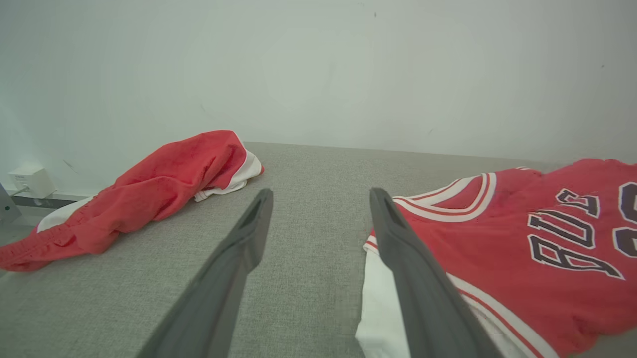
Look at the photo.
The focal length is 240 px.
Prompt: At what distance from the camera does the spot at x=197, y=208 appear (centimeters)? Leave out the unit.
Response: 28.7

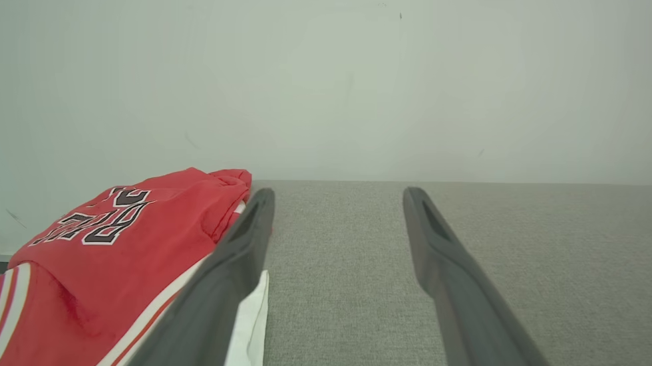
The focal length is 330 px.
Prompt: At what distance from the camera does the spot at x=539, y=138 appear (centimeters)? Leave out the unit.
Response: 62.1

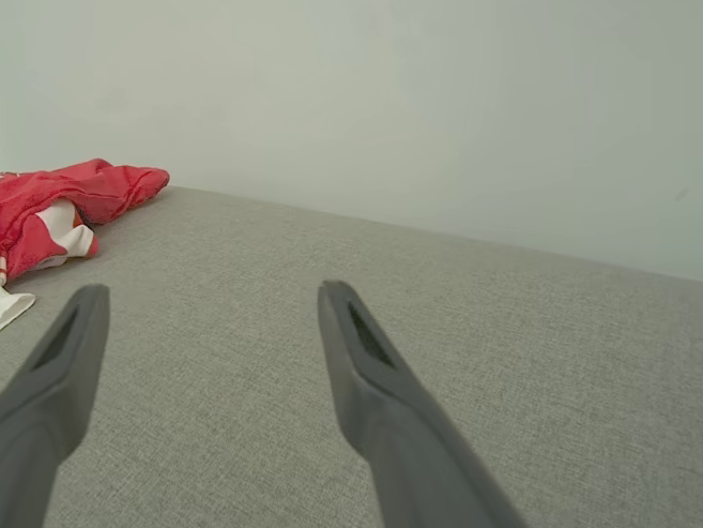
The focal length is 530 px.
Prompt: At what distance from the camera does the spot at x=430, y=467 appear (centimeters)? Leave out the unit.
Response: 7.3

